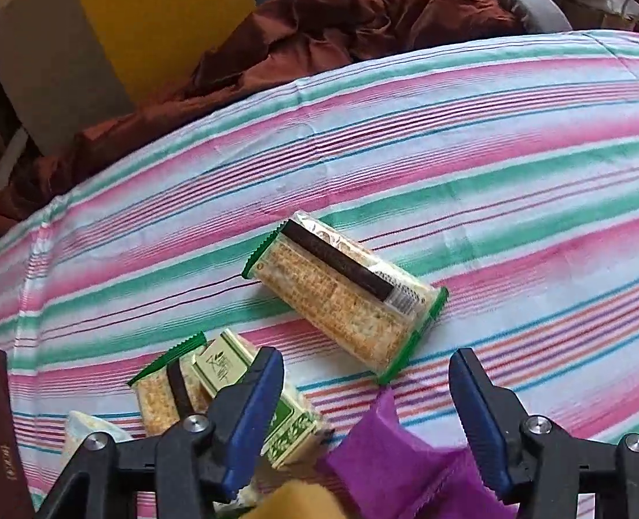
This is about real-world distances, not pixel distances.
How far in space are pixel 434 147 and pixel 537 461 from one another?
0.215 m

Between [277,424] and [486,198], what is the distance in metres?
0.175

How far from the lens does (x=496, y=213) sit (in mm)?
195

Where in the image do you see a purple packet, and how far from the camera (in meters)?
(405,481), 0.118 meters

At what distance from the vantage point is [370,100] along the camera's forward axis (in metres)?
0.267

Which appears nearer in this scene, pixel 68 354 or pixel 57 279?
pixel 68 354

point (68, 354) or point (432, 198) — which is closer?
point (432, 198)

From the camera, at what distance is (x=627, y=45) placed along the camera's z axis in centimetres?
23.3

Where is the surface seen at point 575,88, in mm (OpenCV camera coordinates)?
(215, -151, 222)

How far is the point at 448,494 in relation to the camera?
11.8 cm

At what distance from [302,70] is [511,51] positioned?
231mm

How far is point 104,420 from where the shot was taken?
201mm

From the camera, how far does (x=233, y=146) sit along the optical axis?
0.285 metres

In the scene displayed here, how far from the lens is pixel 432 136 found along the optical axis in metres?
0.234

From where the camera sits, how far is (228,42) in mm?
400

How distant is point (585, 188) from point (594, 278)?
66mm

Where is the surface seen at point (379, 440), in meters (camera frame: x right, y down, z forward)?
(0.023, 0.074, 0.131)

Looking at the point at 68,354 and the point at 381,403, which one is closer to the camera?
the point at 381,403
